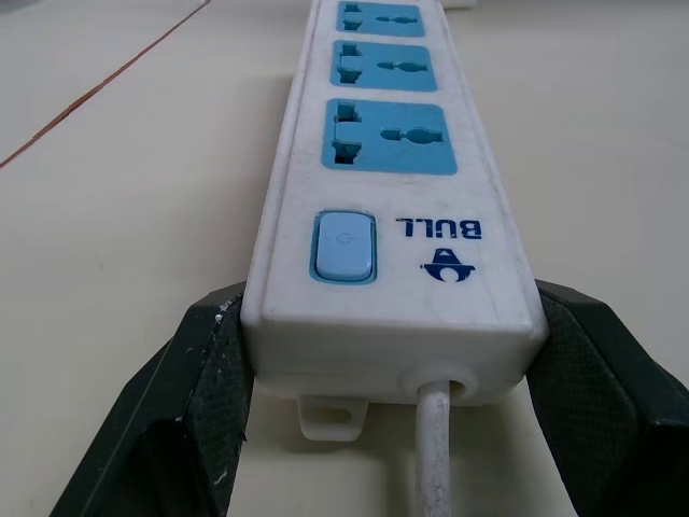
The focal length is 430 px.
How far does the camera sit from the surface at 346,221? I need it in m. 0.091 metres.
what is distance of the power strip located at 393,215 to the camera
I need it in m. 0.094 metres.
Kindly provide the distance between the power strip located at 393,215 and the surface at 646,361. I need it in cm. 5.3 centimetres.
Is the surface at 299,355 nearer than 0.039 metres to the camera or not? Nope.
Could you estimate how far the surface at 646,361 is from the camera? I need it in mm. 63 millimetres.
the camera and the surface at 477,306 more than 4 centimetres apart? Yep.
